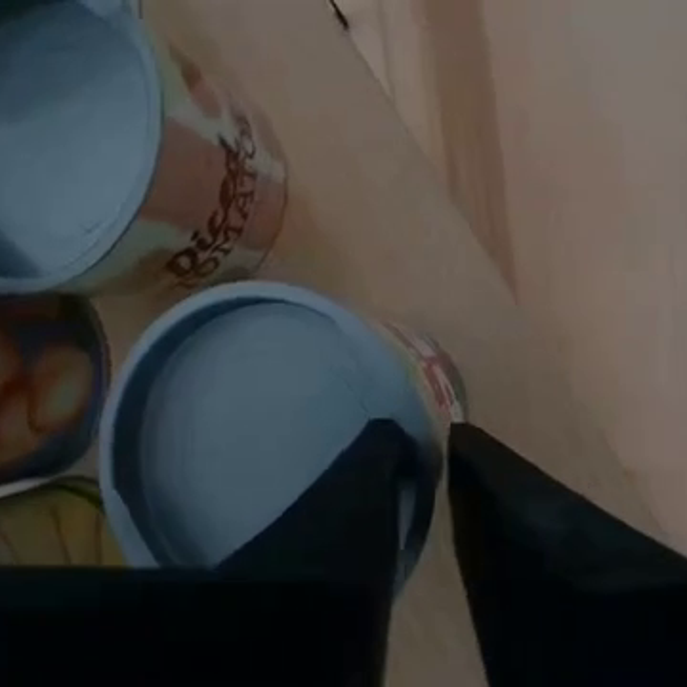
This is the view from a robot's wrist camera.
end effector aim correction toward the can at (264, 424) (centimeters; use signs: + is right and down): (-3, 0)
